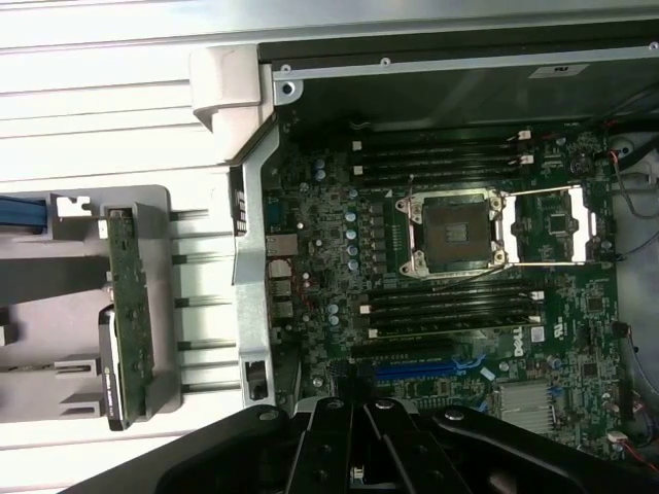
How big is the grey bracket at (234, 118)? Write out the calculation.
Physical size ≈ 5.7 cm
Edges: (228, 46), (238, 163)
Size in the image = √((238 - 228)² + (163 - 46)²) = 117 px
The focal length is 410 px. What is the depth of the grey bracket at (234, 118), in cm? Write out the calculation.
Distance from the camera = focal length · physical size / size in the image = 410 · 5.7 / 117 = 20.0 cm
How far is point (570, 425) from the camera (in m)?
0.36
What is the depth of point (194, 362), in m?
0.37
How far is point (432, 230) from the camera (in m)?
0.35
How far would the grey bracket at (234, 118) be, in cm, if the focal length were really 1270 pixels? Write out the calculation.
Distance from the camera = focal length · physical size / size in the image = 1270 · 5.7 / 117 = 61.9 cm
